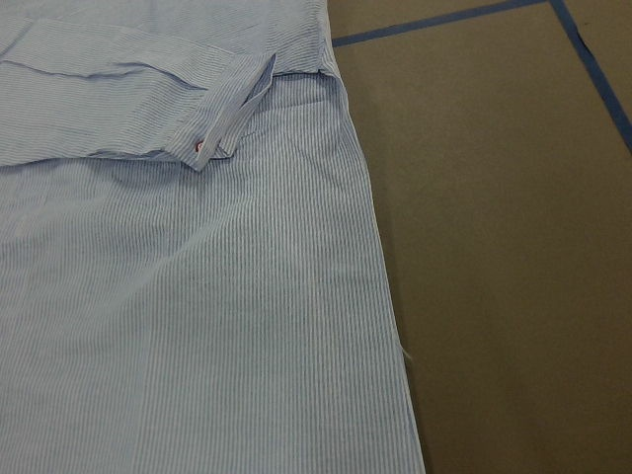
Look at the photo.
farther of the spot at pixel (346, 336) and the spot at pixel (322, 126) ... spot at pixel (322, 126)
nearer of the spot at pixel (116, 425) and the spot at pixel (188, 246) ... spot at pixel (116, 425)
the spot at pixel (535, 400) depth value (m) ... 0.24
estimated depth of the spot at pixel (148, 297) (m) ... 0.30
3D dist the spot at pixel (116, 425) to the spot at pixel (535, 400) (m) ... 0.24
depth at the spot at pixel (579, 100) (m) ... 0.32
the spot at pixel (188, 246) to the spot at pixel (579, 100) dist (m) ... 0.29
